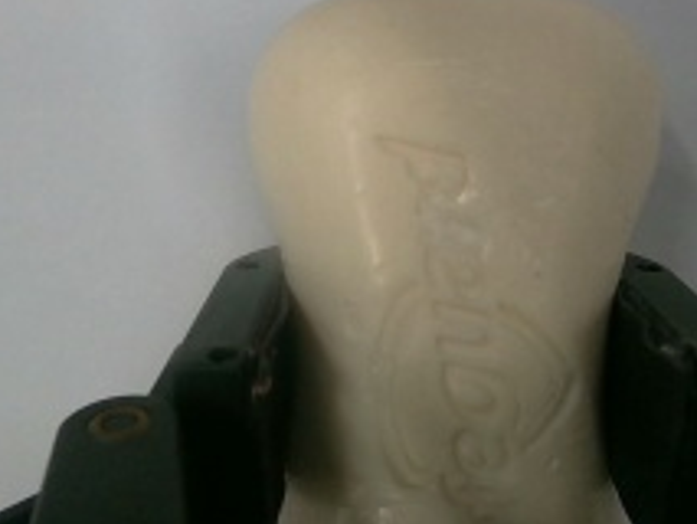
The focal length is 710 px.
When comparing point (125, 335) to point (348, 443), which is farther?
point (125, 335)

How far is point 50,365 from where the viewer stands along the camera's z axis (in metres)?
0.136

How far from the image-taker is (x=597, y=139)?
0.070 m

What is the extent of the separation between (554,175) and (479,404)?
24mm

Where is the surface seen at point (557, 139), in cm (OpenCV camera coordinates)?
(2.0, -1.2, 6.8)

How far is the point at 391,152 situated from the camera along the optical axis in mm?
67

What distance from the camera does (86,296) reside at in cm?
13.5

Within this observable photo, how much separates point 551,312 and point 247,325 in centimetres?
3.1

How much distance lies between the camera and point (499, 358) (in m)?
0.069

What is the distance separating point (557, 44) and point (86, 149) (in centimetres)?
9.3

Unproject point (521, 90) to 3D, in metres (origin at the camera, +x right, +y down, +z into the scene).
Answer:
(0.017, -0.016, 0.068)

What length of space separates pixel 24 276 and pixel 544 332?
0.339 feet

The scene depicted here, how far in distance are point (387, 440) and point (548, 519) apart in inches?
0.72

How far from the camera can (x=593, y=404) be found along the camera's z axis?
78 millimetres

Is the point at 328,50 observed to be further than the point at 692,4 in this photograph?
No

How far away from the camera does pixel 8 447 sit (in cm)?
13.8

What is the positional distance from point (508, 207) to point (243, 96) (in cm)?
7.6

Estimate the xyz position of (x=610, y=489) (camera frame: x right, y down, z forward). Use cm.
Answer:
(3.1, 2.7, 8.1)

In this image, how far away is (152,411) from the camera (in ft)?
0.223

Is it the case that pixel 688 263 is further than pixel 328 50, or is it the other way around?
pixel 688 263

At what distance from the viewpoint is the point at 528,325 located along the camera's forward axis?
0.070 m
